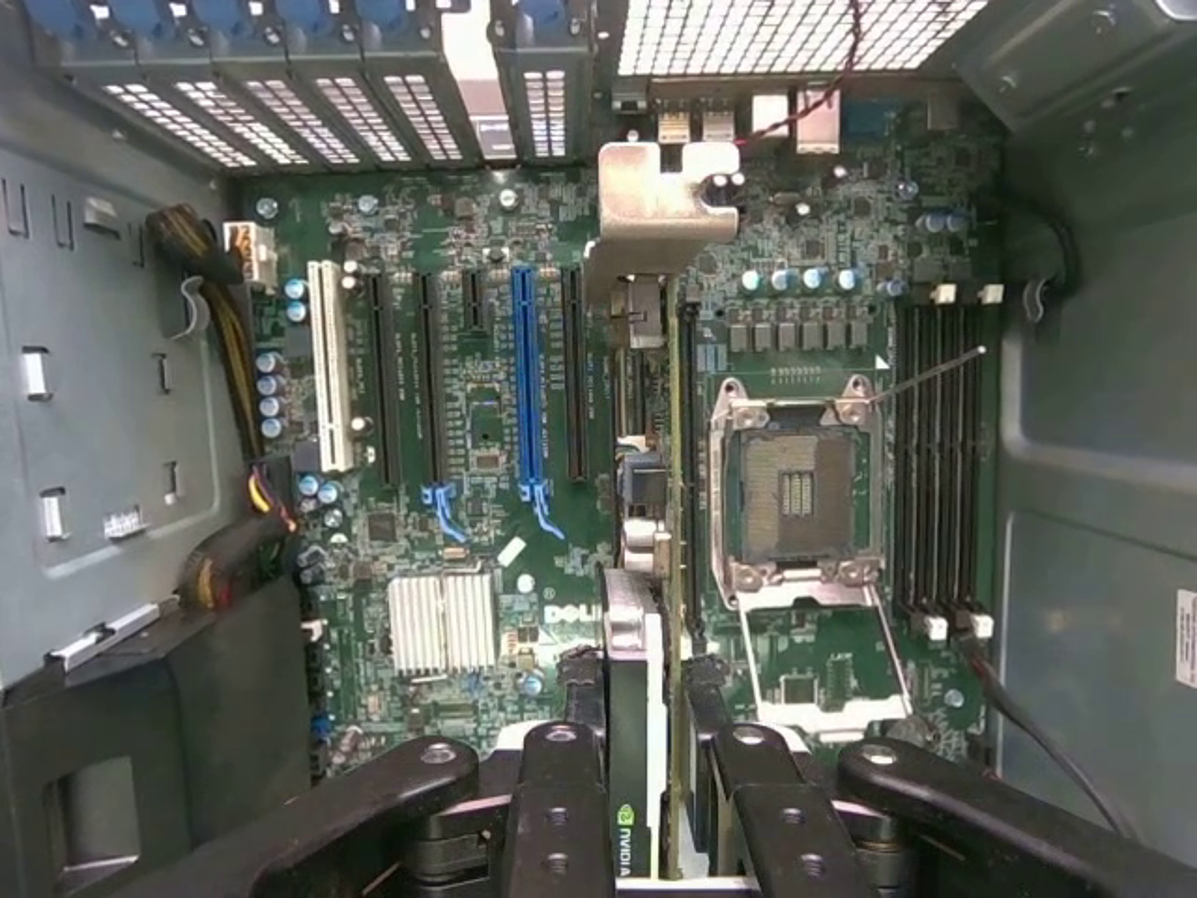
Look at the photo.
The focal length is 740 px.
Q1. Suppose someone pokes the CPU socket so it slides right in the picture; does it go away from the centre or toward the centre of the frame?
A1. away from the centre

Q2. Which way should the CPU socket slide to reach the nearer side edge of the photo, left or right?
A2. right

